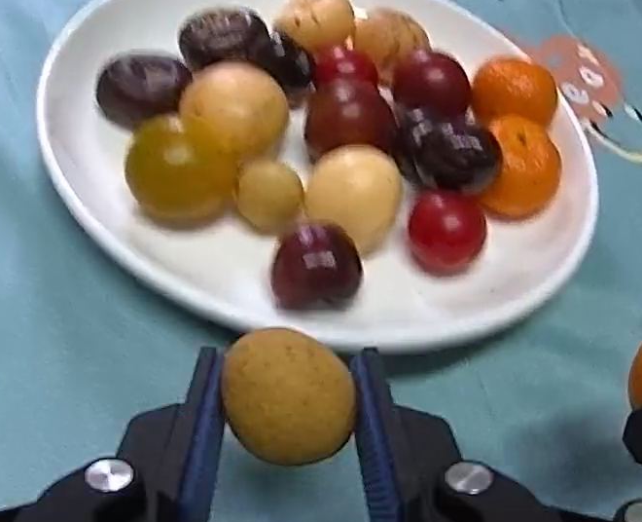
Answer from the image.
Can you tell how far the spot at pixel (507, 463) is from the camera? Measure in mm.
198 millimetres
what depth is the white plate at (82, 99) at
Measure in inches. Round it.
9 inches
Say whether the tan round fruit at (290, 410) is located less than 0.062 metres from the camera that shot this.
nope
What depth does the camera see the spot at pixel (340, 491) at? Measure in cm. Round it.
18 centimetres
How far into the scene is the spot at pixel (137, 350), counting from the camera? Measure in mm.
197 millimetres
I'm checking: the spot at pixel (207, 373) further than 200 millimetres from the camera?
nope
